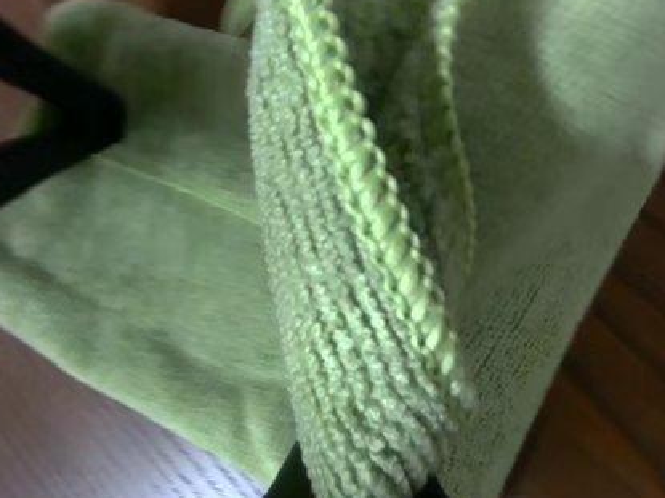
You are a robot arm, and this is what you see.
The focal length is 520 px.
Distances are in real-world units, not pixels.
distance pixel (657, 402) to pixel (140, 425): 154 mm
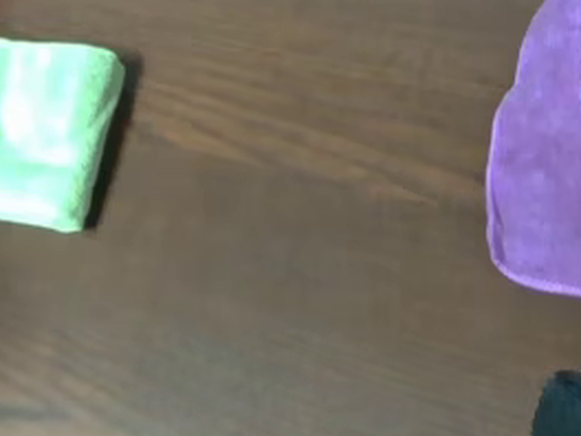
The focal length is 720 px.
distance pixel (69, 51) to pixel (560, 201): 314 mm
